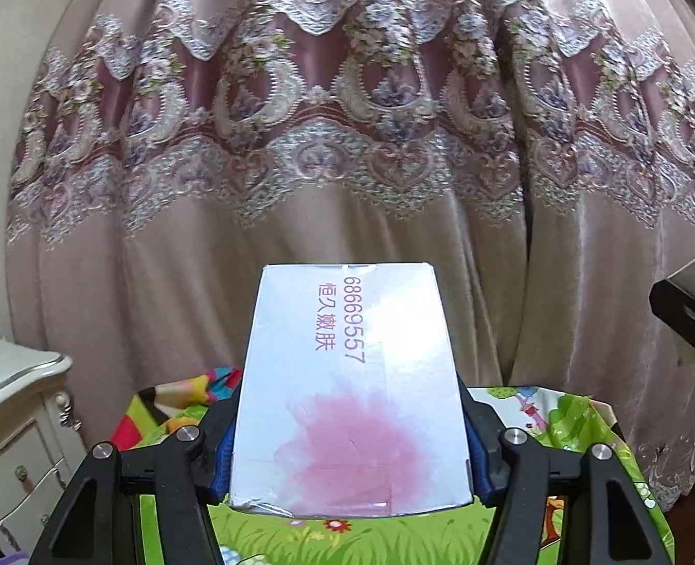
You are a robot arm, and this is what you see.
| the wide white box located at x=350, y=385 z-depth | 9 cm. |
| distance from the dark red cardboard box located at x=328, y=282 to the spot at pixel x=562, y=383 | Not visible. |
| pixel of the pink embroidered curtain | x=356, y=138 |
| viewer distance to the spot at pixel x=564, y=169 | 49 cm. |
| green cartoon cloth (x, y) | x=335, y=554 |
